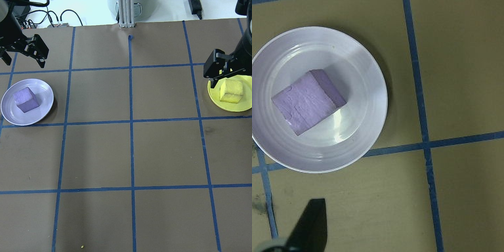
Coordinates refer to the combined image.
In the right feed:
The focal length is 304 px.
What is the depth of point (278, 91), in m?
0.427
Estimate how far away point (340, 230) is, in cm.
44.6
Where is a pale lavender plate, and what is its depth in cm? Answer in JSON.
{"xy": [358, 68], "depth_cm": 42.3}
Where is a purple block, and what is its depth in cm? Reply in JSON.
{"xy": [307, 101], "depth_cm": 39.2}
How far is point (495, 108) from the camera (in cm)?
42.8
